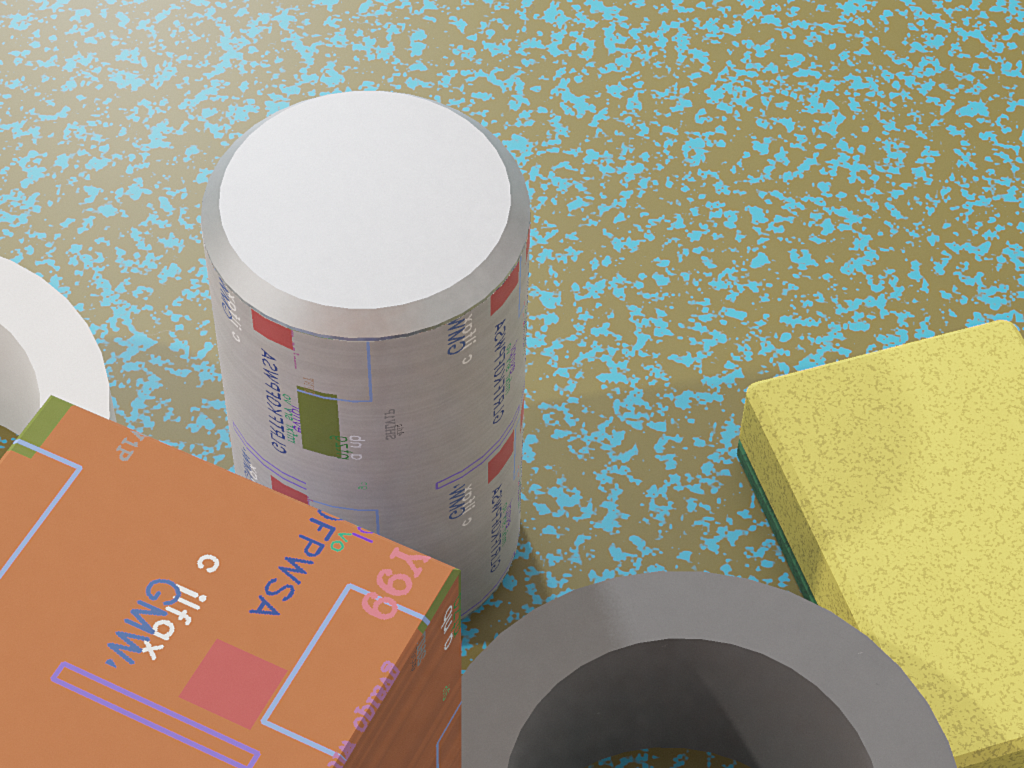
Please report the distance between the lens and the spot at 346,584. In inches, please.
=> 11.1 in.
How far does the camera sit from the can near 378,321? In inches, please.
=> 17.3 in.
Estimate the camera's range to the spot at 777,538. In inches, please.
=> 21.8 in.
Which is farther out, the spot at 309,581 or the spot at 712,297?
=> The spot at 712,297.
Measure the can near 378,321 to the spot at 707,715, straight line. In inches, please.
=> 5.1 in.
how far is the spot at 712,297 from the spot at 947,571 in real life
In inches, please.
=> 4.5 in.
